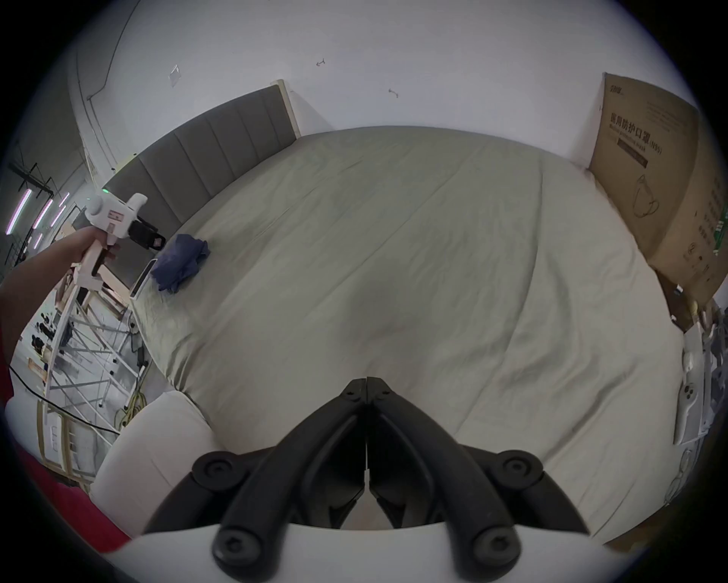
- Say whether the spot at column 422, row 153 sits closer to the lens than the spot at column 490, row 180 does. (yes/no)
- no
- Say whether the spot at column 281, row 256 sits closer to the lens than the spot at column 264, row 112 does. (yes/no)
- yes
- Say whether the spot at column 445, row 306 sits closer to the lens than the spot at column 491, row 375 does. (yes/no)
- no
- i need the depth for the spot at column 316, row 388
Round it.
- 0.22 m
